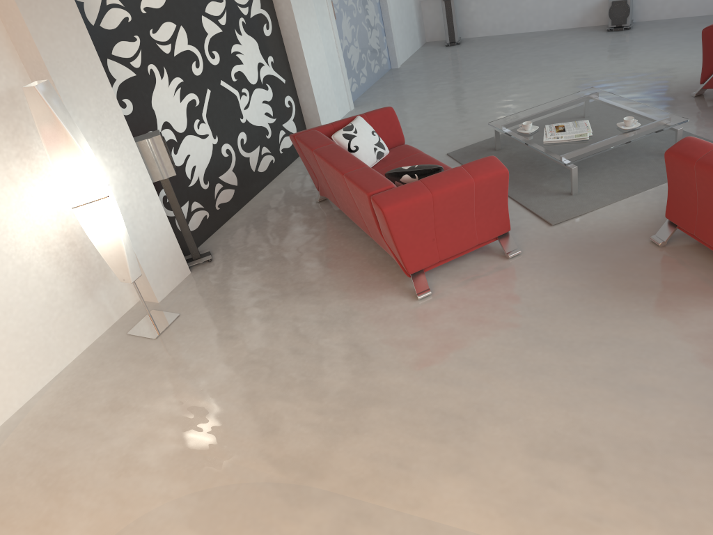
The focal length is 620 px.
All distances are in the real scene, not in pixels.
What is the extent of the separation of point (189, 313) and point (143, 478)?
145 cm

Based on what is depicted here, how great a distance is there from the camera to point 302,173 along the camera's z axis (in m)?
6.19

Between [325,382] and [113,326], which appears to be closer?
[325,382]

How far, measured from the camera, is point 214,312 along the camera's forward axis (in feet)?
14.5

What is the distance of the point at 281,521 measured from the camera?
9.38 feet

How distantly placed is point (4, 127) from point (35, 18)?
26.4 inches

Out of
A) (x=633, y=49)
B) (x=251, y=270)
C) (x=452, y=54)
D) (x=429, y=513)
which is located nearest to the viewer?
(x=429, y=513)

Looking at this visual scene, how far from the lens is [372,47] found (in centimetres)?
804

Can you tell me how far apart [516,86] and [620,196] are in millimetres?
2865

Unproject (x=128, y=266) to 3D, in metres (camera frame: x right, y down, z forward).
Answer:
(-1.52, -0.01, 4.11)

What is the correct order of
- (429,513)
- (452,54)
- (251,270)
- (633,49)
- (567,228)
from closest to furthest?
(429,513), (567,228), (251,270), (633,49), (452,54)

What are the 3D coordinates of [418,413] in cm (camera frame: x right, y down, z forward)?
(32, 76, 324)

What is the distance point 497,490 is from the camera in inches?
109

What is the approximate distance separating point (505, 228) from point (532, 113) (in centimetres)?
175

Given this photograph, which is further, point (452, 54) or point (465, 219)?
point (452, 54)

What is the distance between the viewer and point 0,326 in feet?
12.5

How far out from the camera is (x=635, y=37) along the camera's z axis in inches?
296

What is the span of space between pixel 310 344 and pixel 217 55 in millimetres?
2879

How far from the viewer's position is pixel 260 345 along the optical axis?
3.99 m

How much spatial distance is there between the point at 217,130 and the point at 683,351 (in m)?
4.01

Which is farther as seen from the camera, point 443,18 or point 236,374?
point 443,18

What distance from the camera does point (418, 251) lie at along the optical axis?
4.01m

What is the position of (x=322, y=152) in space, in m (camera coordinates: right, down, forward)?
(-0.25, -0.84, 4.54)
